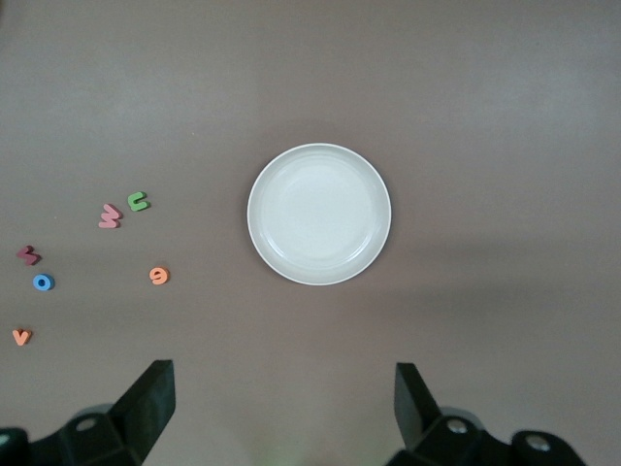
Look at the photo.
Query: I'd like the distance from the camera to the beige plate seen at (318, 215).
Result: about 53.8 cm
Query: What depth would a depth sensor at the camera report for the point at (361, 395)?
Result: about 59.8 cm
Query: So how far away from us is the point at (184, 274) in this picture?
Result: about 56.0 cm
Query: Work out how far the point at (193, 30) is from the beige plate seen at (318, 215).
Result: about 29.8 cm
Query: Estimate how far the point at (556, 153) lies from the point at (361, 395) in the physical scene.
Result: about 46.4 cm
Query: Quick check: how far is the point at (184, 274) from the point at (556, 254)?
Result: about 55.5 cm
